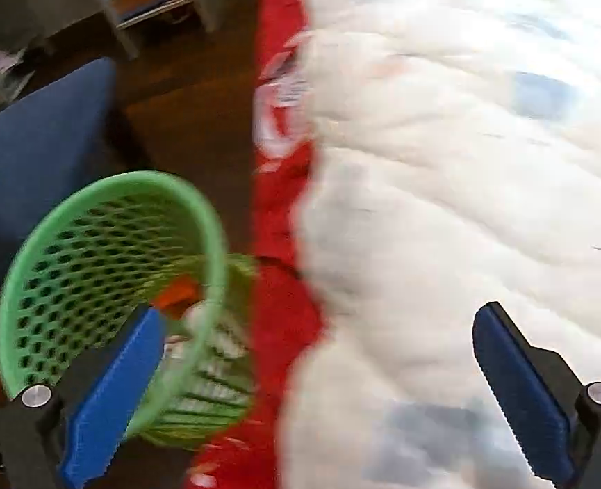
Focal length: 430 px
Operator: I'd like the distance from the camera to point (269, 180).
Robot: 35.9 cm.
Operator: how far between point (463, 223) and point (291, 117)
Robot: Somewhere around 24.0 cm.
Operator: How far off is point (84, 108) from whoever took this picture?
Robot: Around 57.0 cm.
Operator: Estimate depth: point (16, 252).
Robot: Roughly 41.3 cm.
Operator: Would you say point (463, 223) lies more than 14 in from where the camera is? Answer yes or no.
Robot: no
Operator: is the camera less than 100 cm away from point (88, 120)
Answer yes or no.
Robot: yes
